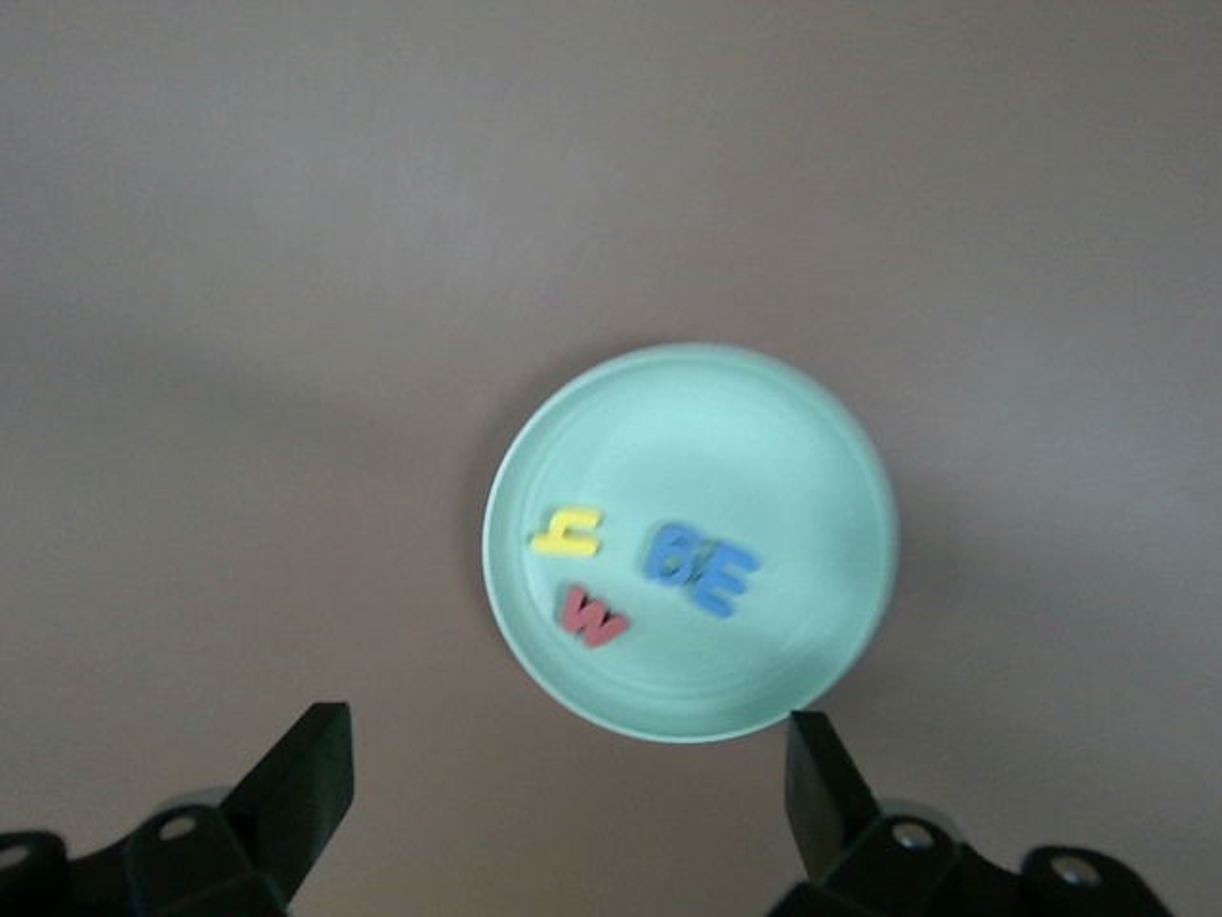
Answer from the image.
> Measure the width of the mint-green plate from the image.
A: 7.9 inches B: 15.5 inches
A: 7.9 inches
